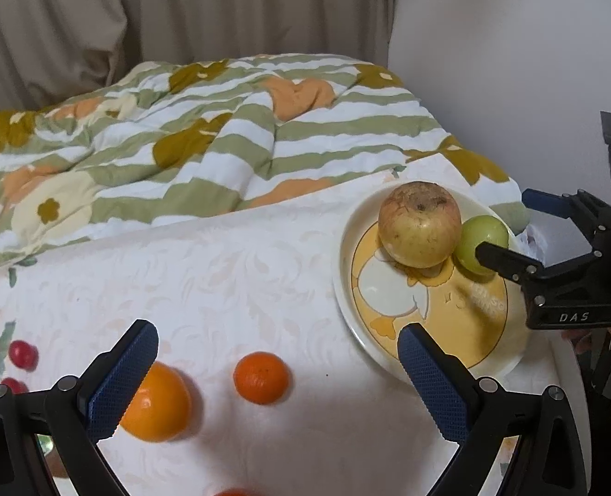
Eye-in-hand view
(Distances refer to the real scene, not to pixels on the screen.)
[INFO] dist the spot at pixel (288, 248) to the spot at pixel (184, 436): 7.2 inches
[INFO] camera-nearest of the spot at pixel (273, 352) and the spot at pixel (268, 47): the spot at pixel (273, 352)
[INFO] the spot at pixel (354, 129) camera distance: 26.6 inches
[INFO] distance the spot at pixel (268, 47) to the spot at pixel (273, 352): 50.8 inches
[INFO] the spot at pixel (174, 60) camera range: 38.0 inches
[INFO] true distance the spot at pixel (354, 129) to the spot at pixel (174, 60): 36.2 inches
[INFO] lens-to-spot at pixel (416, 212) distance: 8.0 inches
